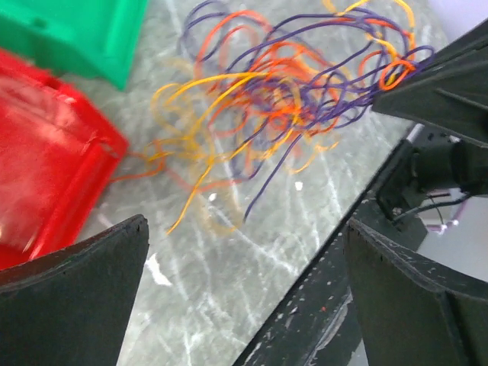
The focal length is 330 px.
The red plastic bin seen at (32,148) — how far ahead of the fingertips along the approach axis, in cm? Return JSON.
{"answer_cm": 9.7}
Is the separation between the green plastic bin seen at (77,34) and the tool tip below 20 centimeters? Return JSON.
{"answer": true}
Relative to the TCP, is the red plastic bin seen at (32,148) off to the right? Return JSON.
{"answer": false}
